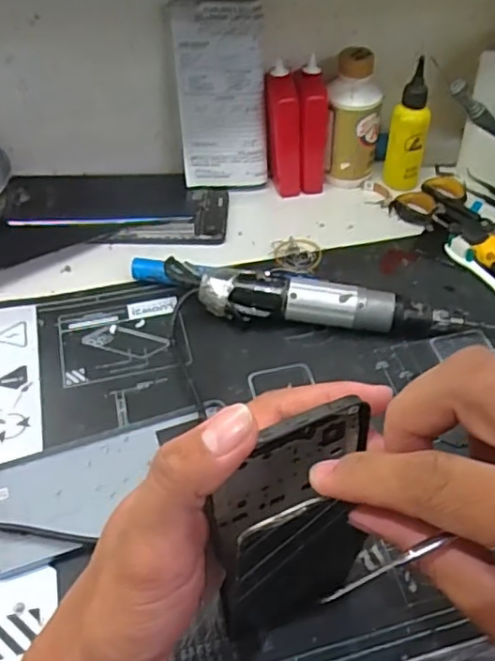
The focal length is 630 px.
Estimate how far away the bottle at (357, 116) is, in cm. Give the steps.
Edges: (356, 46), (352, 187)
True size ≈ 13.3 cm
Size in pixels = √((356 - 352)² + (187 - 46)²) = 141 px
Distance = focal length · true size / size in pixels = 630 · 13.3 / 141 = 59.4 cm
